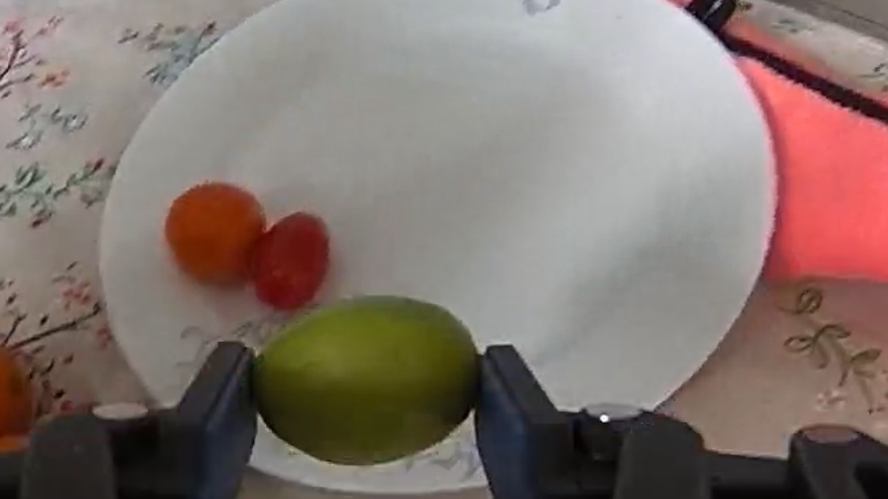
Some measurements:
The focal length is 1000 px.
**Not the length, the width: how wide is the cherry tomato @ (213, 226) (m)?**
0.028 m.

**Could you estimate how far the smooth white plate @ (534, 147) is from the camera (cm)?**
31.8 cm.

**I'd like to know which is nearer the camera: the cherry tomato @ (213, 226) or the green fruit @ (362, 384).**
The green fruit.

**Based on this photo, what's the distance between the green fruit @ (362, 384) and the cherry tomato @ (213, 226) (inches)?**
6.5 in.

